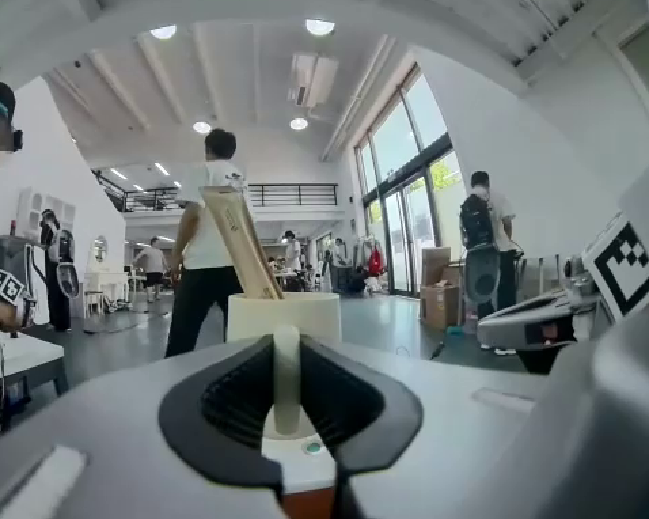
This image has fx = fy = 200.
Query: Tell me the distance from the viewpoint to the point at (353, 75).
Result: around 439.6 cm
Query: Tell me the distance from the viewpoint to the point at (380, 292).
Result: around 533.1 cm
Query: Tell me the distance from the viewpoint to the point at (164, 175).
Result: around 670.0 cm
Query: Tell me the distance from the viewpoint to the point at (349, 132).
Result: around 570.7 cm
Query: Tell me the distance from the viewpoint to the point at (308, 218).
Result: around 689.2 cm
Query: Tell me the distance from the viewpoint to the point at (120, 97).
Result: around 304.5 cm
